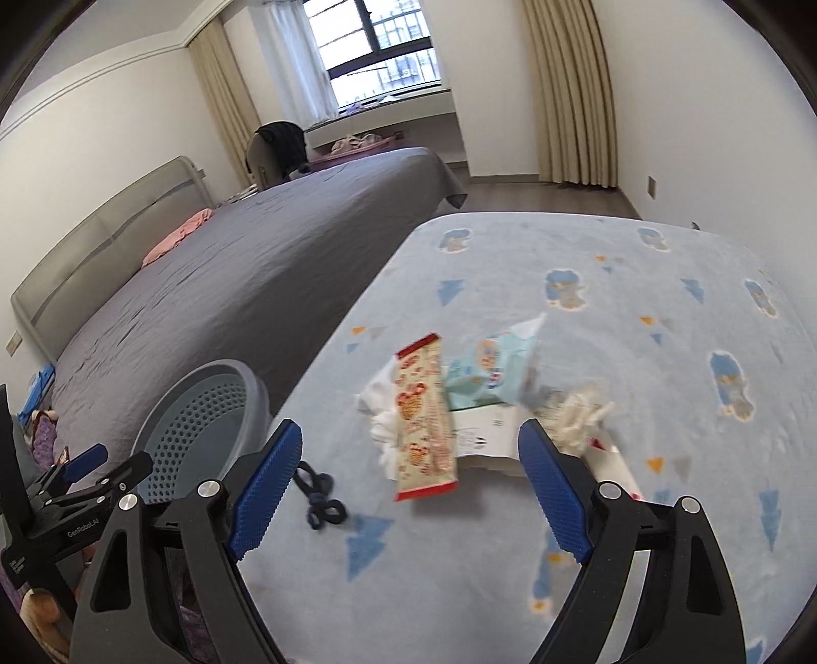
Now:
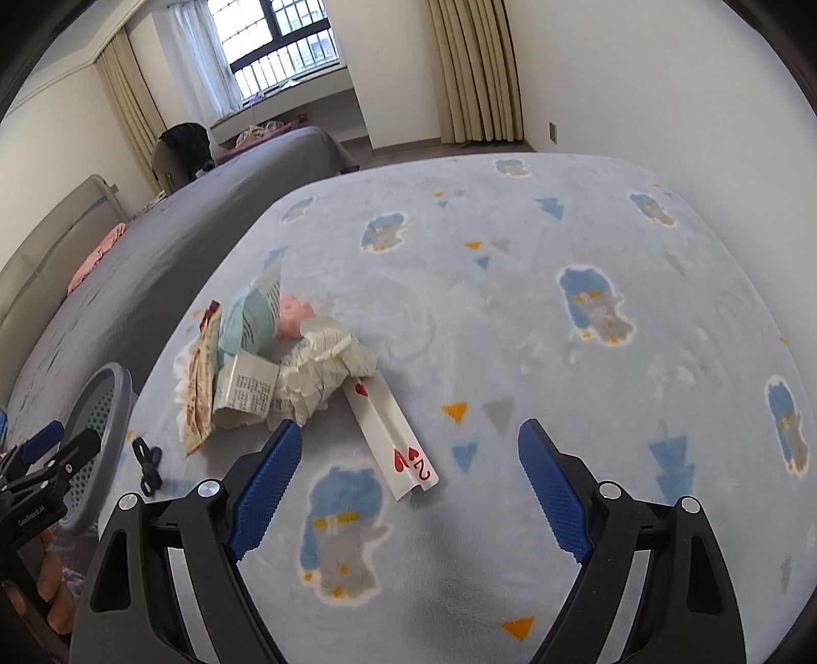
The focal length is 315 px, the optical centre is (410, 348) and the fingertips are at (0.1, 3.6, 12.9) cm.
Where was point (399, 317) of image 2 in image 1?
[603, 379]
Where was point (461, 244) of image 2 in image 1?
[637, 317]
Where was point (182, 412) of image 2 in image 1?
[389, 447]
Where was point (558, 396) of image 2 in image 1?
[715, 456]
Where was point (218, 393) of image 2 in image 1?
[468, 437]
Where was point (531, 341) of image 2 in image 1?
[697, 413]
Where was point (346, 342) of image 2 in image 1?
[608, 407]
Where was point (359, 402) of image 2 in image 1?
[595, 454]
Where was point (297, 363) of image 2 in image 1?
[577, 422]
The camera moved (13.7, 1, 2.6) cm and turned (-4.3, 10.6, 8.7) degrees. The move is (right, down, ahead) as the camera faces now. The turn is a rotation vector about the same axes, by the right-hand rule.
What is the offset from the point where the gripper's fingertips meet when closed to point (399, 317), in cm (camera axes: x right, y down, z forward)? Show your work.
Match in image 1: (603, 379)
Lens distortion: too large to triangulate
Depth by eye ~ 24.9 cm
Right of the camera = (x - centre x) * depth / focal length = (399 - 410) * 24.9 / 315 = -0.9 cm
Down from the camera = (y - centre y) * depth / focal length = (317 - 348) * 24.9 / 315 = -2.5 cm
From the fingertips = (right, down, depth) - fingertips = (-0.9, -2.5, 24.9) - (0.1, 3.6, 12.9) = (-1.0, -6.1, 12.0) cm
Between the fingers? no
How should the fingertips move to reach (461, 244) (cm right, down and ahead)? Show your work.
Match in image 1: (637, 317)
Lens distortion: too large to triangulate
Depth by eye ~ 29.3 cm
Right of the camera ~ 5.0 cm
Down from the camera ~ -10.2 cm
From the fingertips = (right, down, depth) - fingertips = (5.0, -10.2, 29.3) - (0.1, 3.6, 12.9) = (4.9, -13.8, 16.4) cm
Between the fingers? no
